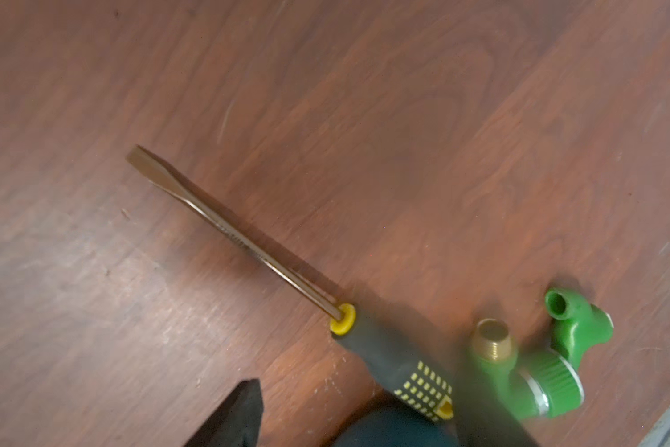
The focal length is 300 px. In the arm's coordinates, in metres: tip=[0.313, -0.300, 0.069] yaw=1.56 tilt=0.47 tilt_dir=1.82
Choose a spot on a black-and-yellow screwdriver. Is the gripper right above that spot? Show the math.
Black-and-yellow screwdriver: pixel (403, 372)
Going straight down, the gripper lands at: (312, 294)
Error right in the picture ≈ 0.039 m
Error up in the picture ≈ -0.044 m
Picture right, in the arm's axes = (cos(yaw), sin(yaw)) = (cos(1.56), sin(1.56)) = (0.011, 1.000)
Picture up, in the arm's axes = (-sin(yaw), cos(yaw)) = (-1.000, 0.011)
Move = error right · picture right + error up · picture up = 0.039 · (0.011, 1.000) + (-0.044) · (-1.000, 0.011) = (0.044, 0.039) m
New position = tip + move = (0.313, -0.300) + (0.044, 0.039) = (0.357, -0.261) m
Length of the move = √(0.044² + 0.039²) = 0.059 m
Lined up (within 0.02 m)? 0.059 ≥ 0.02, so no
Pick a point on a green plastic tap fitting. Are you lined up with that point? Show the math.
Green plastic tap fitting: pixel (534, 381)
Going straight down, the gripper lands at: (312, 294)
Error right in the picture ≈ 0.139 m
Error up in the picture ≈ -0.089 m
Picture right, in the arm's axes = (cos(yaw), sin(yaw)) = (cos(1.56), sin(1.56)) = (0.011, 1.000)
Picture up, in the arm's axes = (-sin(yaw), cos(yaw)) = (-1.000, 0.011)
Move = error right · picture right + error up · picture up = 0.139 · (0.011, 1.000) + (-0.089) · (-1.000, 0.011) = (0.091, 0.138) m
New position = tip + move = (0.313, -0.300) + (0.091, 0.138) = (0.404, -0.162) m
Length of the move = √(0.091² + 0.138²) = 0.165 m
Lined up (within 0.02 m)? 0.165 ≥ 0.02, so no
